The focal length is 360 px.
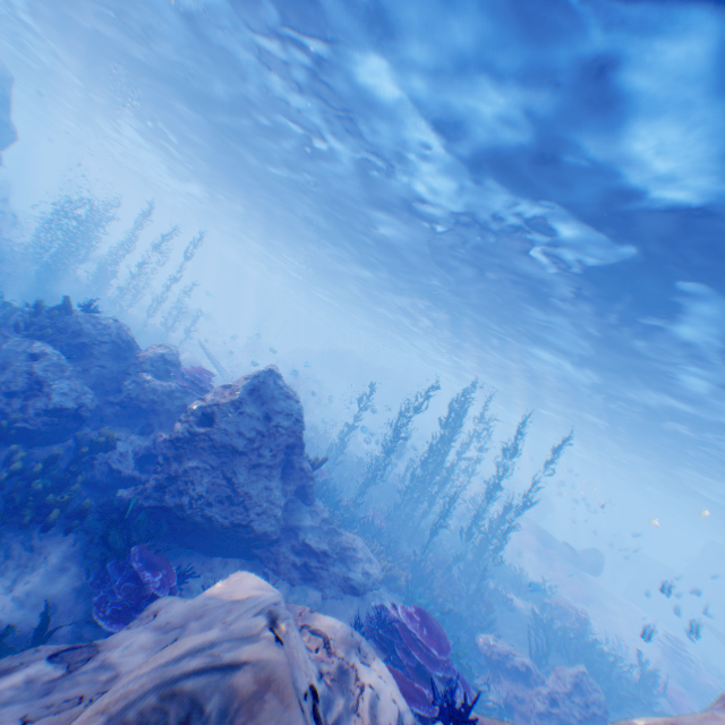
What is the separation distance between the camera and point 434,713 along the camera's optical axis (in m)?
5.06

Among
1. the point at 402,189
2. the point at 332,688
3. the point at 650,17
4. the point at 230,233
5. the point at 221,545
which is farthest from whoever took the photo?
the point at 230,233

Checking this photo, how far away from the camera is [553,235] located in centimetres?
1148

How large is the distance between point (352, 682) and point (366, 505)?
13590 mm

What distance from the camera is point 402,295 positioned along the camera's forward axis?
2650 cm

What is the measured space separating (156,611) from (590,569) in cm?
2990

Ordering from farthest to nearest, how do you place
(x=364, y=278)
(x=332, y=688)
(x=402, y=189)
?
1. (x=364, y=278)
2. (x=402, y=189)
3. (x=332, y=688)

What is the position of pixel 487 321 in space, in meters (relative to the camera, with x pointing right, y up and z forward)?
(7.49, 2.47, 21.69)

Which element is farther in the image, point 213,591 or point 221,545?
point 221,545

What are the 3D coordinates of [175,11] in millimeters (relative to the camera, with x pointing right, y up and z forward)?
(-6113, 11432, 11820)

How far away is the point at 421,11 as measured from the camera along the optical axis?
7488 millimetres

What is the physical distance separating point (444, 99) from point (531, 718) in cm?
1599

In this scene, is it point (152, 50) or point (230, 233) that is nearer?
point (152, 50)

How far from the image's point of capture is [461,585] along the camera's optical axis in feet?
52.9

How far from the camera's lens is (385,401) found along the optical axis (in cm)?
4738

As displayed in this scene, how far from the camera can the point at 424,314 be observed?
27984 mm

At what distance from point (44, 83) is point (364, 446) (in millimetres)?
40060

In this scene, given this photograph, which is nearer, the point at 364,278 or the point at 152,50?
the point at 152,50

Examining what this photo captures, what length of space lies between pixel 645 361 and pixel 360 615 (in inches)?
604

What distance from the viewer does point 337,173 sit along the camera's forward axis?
15602 mm

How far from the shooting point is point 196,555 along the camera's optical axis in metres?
7.97

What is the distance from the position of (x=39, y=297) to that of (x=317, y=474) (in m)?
17.1

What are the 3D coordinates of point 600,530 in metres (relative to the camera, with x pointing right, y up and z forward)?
(30.59, -21.58, 46.50)
